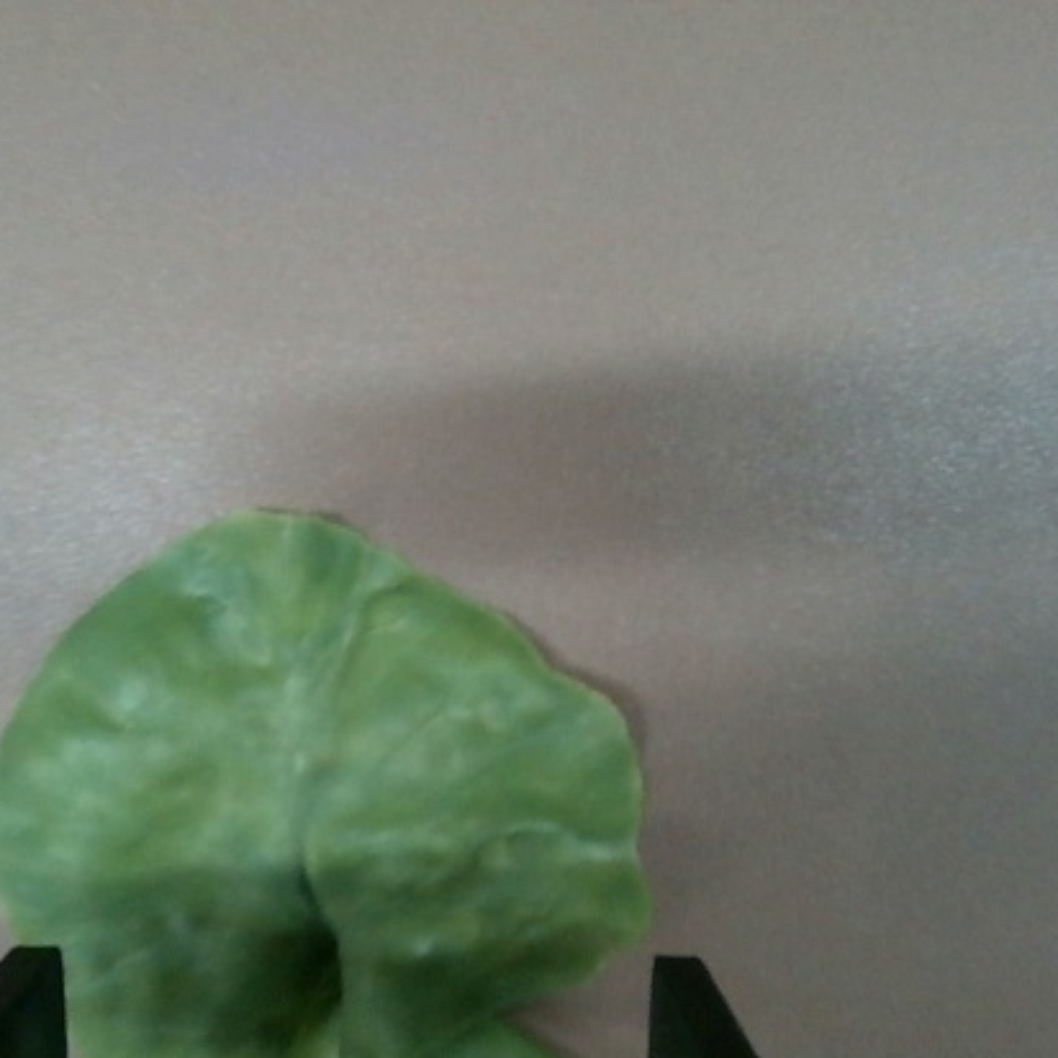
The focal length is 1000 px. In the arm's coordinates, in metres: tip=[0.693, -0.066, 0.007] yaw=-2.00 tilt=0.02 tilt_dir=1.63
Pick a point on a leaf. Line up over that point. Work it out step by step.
Leaf: pixel (324, 851)
Where the gripper would land: (359, 1003)
Gap right in the image ≈ -0.004 m
Gap up in the image ≈ 0.027 m
Image right, in the arm's axes = (cos(yaw), sin(yaw)) = (cos(-2.00), sin(-2.00)) = (-0.416, -0.909)
Image up, in the arm's axes = (-sin(yaw), cos(yaw)) = (0.909, -0.416)
Move = gap right × image right + gap up × image up = -0.004 × (-0.416, -0.909) + 0.027 × (0.909, -0.416) = (0.026, -0.008) m
Goal = tip + move = (0.693, -0.066) + (0.026, -0.008) = (0.719, -0.074) m
Distance to move = √(0.026² + (-0.008)²) = 0.027 m
Lined up already (within 0.02 m)? 0.027 ≥ 0.02, so no
